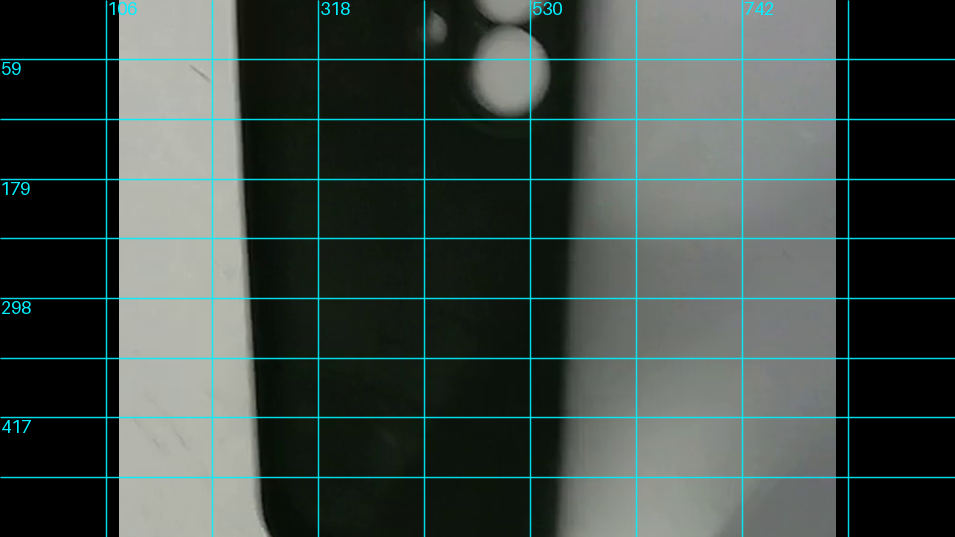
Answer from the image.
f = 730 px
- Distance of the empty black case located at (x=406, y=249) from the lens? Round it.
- ~0.15 m
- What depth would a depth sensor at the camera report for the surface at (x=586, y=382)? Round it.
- ~0.15 m
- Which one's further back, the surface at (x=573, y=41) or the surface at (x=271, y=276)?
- the surface at (x=271, y=276)
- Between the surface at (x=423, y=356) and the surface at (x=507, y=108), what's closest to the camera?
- the surface at (x=507, y=108)
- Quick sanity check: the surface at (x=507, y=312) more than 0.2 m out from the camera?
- no
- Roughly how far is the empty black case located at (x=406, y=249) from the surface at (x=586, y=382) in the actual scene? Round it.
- ~0.04 m
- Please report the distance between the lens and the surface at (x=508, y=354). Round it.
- ~0.15 m
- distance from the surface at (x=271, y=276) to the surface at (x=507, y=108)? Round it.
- ~0.07 m
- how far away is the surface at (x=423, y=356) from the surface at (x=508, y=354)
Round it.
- ~0.02 m
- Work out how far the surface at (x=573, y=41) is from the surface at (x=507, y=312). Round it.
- ~0.05 m
